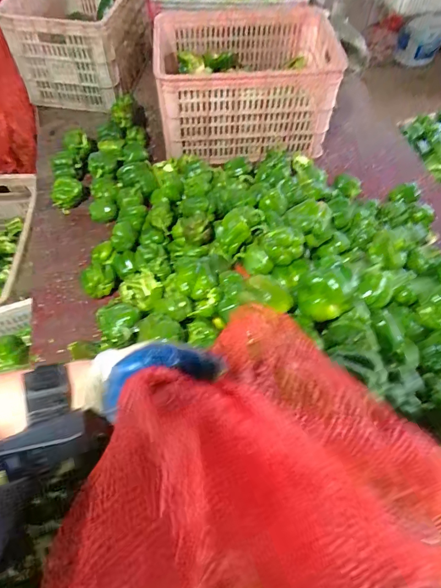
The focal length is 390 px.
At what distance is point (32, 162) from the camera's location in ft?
4.65

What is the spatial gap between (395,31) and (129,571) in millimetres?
2558

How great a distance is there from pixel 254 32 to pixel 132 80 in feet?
1.63

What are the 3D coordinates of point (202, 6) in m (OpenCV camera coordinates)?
(-0.052, -0.848, 1.171)

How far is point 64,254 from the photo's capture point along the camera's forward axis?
1091 mm

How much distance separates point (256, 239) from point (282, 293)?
0.24m

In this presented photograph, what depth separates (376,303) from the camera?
77.8 cm

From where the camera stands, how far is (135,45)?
1359mm

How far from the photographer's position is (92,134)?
4.006ft

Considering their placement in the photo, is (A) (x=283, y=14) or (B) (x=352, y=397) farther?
(A) (x=283, y=14)

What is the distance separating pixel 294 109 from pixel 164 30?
434mm

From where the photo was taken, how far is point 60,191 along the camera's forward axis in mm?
1103

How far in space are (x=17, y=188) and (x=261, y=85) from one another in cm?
87.0

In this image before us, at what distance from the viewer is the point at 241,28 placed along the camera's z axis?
117.0 centimetres

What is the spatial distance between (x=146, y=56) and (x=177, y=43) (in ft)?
1.02

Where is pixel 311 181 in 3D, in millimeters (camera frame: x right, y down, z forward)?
(229, -284, 1000)

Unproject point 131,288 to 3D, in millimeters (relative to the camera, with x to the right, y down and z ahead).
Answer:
(-198, -11, 871)

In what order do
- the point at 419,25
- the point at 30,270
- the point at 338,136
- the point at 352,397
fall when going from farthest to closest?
the point at 419,25 > the point at 338,136 > the point at 30,270 > the point at 352,397

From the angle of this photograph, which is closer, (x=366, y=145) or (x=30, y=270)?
(x=30, y=270)

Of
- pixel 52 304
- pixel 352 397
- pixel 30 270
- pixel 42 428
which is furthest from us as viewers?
pixel 30 270

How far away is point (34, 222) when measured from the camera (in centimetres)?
114.1

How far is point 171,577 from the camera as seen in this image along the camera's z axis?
25.5 cm

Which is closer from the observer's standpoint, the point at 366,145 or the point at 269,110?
the point at 269,110
